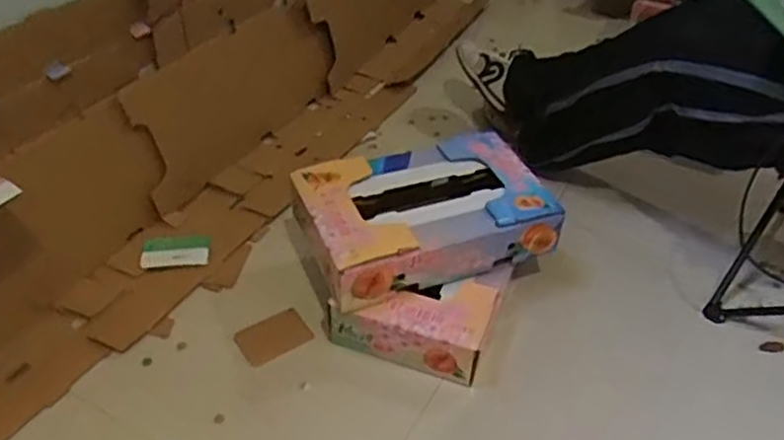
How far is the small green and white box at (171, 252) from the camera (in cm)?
125.9
